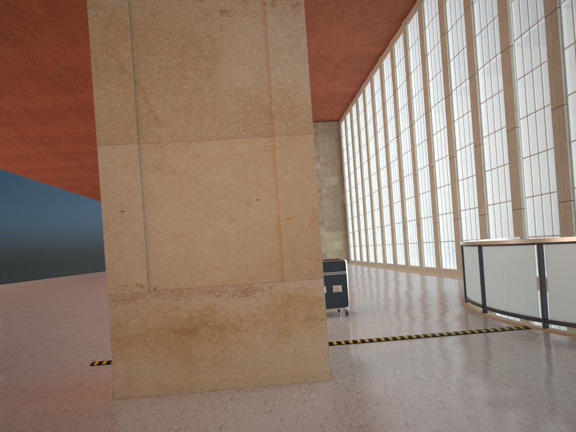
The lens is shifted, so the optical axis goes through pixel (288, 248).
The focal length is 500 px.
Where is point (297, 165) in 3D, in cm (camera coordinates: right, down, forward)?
(14, -119, 708)

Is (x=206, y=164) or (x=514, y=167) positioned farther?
(x=514, y=167)

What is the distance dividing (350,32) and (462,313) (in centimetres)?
2936

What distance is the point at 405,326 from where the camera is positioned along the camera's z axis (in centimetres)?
1112

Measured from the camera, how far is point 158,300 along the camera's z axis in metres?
6.94

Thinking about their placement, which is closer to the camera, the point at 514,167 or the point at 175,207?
the point at 175,207

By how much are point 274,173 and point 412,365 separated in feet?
11.7

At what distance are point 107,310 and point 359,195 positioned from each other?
3773 cm

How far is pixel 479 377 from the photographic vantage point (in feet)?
22.0

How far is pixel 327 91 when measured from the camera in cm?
4959

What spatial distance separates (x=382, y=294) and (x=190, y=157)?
12.7 metres

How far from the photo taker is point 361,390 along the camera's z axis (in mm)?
6507

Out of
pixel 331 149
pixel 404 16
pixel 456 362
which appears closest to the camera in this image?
pixel 456 362

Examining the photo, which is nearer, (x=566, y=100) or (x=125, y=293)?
(x=125, y=293)

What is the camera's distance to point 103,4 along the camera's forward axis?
6.91 m

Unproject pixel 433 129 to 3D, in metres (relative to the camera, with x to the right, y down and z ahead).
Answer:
(9.11, -7.49, 31.19)

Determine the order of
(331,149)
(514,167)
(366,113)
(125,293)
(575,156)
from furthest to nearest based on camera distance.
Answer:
(331,149) → (366,113) → (514,167) → (575,156) → (125,293)

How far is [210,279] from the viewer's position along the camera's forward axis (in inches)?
276

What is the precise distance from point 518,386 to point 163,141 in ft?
18.6

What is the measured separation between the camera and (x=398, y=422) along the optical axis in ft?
17.2

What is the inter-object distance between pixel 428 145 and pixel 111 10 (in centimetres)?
2754

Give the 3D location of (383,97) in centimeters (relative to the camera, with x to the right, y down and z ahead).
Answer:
(792, -1255, 4136)

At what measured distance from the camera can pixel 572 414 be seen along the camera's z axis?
5.11m
